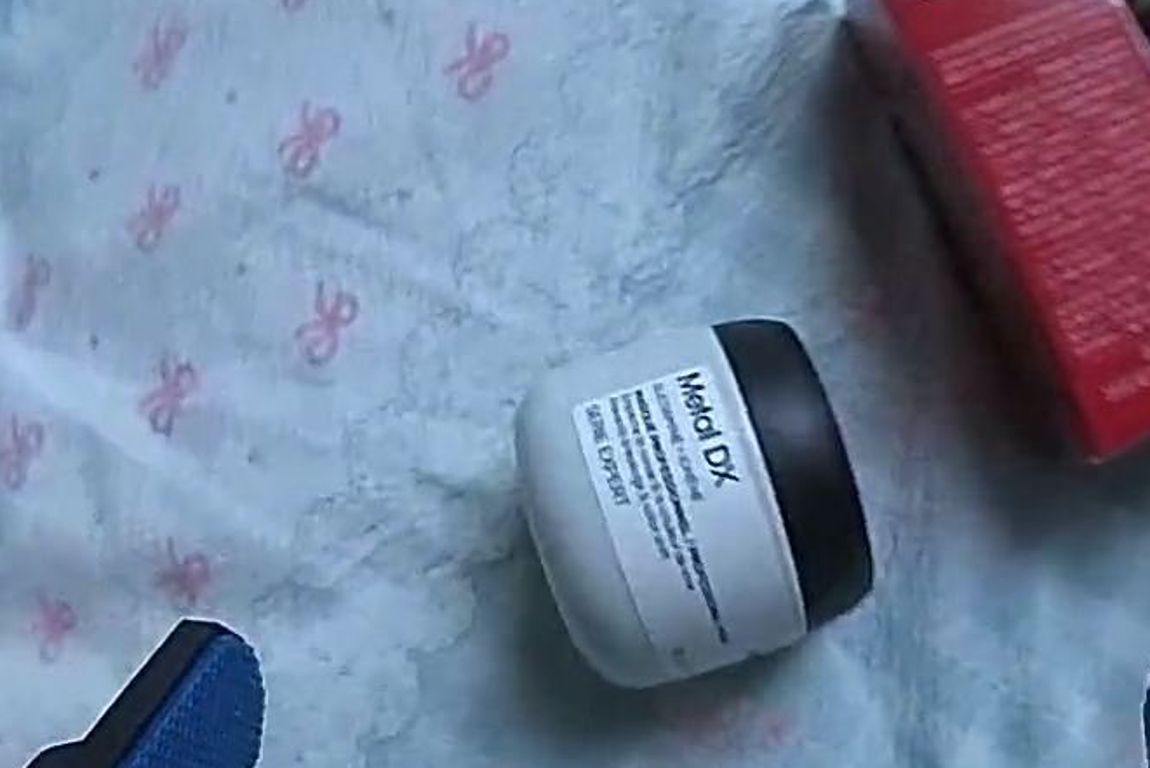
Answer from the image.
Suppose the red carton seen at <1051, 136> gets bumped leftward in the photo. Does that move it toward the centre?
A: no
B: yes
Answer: B
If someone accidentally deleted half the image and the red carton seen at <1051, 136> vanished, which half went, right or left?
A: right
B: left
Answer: A
